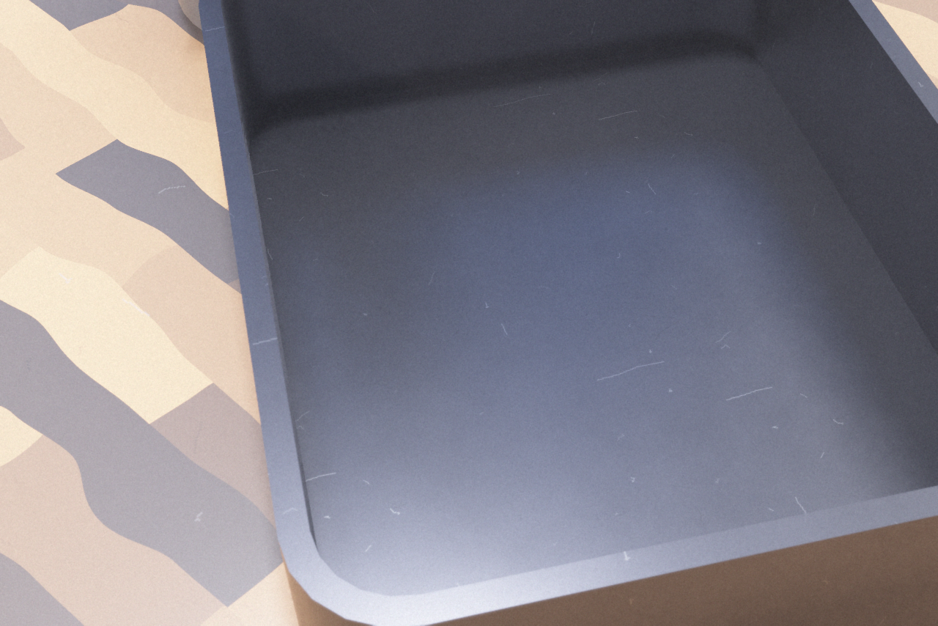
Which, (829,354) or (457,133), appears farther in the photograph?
(457,133)

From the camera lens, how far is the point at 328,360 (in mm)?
435

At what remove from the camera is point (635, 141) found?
1.658 feet

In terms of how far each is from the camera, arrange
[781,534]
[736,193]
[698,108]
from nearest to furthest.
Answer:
[781,534], [736,193], [698,108]

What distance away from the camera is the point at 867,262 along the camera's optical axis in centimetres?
46.1

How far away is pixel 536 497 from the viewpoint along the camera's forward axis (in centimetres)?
39.7

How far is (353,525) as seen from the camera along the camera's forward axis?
0.392 meters

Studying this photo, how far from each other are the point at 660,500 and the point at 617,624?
0.086 metres

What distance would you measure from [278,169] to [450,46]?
86 mm

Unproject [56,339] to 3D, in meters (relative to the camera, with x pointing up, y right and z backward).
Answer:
(-0.009, -0.143, -0.447)

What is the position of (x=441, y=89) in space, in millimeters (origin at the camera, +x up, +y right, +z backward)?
(92, -11, -529)

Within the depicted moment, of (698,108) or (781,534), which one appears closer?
(781,534)

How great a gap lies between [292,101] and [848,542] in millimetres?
301

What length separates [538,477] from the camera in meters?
0.402

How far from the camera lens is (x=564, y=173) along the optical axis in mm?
494

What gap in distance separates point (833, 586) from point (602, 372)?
0.405ft

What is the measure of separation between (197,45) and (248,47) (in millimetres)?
76

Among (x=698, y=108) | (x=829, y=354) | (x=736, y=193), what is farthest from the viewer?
(x=698, y=108)

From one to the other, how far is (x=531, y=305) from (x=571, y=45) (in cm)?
13.7

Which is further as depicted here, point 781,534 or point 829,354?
point 829,354

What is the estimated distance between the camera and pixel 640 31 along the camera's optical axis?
1.754 ft

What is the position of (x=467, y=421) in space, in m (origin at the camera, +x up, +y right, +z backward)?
(-0.035, 0.000, -0.417)

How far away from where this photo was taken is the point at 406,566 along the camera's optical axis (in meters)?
0.382
